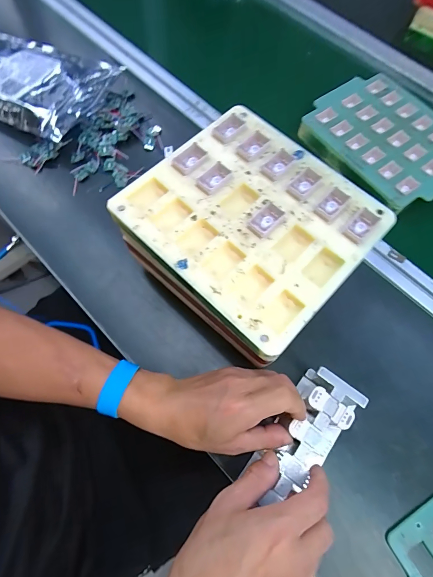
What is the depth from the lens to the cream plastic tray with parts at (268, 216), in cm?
28.6
